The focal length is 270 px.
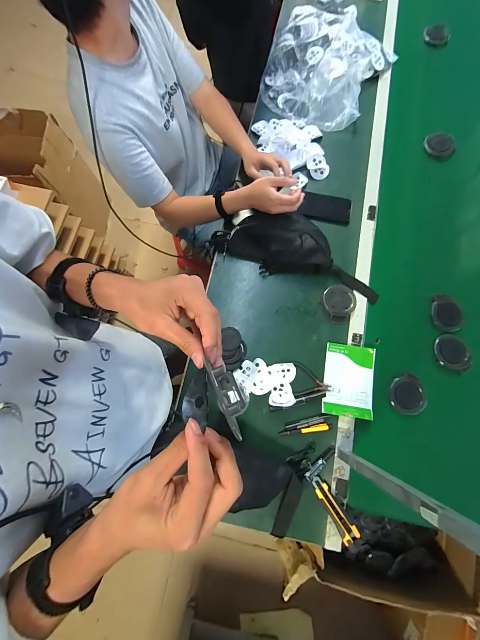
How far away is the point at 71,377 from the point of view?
0.349 metres

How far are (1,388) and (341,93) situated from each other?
1194 millimetres

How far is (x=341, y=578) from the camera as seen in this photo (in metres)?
0.777

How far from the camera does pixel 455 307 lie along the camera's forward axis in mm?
715

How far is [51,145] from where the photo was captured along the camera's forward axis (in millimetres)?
1169

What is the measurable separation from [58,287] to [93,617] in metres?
1.644

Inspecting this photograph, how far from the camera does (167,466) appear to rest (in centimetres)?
23.9

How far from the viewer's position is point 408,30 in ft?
3.528

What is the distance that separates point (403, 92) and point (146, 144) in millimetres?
1097

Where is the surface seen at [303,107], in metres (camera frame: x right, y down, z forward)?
(0.208, -0.698, 0.891)

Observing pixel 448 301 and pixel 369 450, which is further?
pixel 448 301

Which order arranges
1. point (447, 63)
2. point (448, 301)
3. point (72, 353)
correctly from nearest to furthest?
1. point (72, 353)
2. point (448, 301)
3. point (447, 63)

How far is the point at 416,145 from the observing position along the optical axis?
43.55 inches

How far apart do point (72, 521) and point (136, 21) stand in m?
1.012

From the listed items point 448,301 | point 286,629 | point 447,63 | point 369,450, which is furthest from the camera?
point 286,629

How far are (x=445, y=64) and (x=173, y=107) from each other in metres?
1.068

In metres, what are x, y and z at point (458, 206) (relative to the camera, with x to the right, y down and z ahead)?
(0.807, -0.418, 1.002)

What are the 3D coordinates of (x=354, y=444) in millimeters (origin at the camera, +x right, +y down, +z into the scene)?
(273, 298, 649)

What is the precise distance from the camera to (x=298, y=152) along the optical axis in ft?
2.737

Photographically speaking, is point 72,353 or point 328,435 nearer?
point 72,353

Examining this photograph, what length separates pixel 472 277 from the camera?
89.1 cm

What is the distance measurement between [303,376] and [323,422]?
0.376ft

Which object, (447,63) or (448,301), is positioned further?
(447,63)
